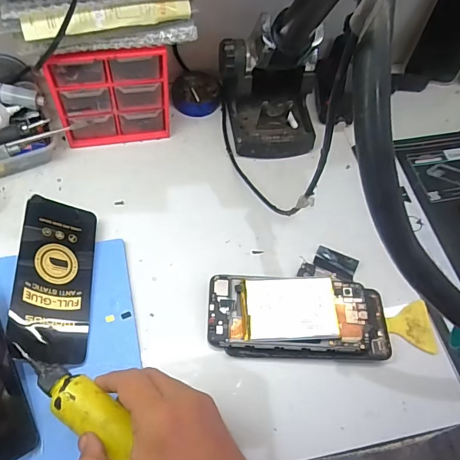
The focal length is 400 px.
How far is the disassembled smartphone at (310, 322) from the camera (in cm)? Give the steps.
Edges: (207, 315), (385, 320)
Actual size across the line of sight ≈ 17.7 cm
Apparent size = √((385 − 207)² + (320 − 315)²) = 178 px
Distance = focal length × actual size ÷ apparent size = 400 × 17.7 ÷ 178 = 39.8 cm
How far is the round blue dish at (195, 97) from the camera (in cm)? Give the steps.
Edges: (170, 93), (220, 93)
Actual size across the line of sight ≈ 6.6 cm
Apparent size = 220 − 170 = 50 px
Distance = focal length × actual size ÷ apparent size = 400 × 6.6 ÷ 50 = 52.8 cm
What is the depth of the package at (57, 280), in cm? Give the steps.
Edges: (68, 205), (42, 362)
Actual size across the line of sight ≈ 15.1 cm
Apparent size = √((68 − 42)² + (362 − 205)²) = 159 px
Distance = focal length × actual size ÷ apparent size = 400 × 15.1 ÷ 159 = 38.0 cm
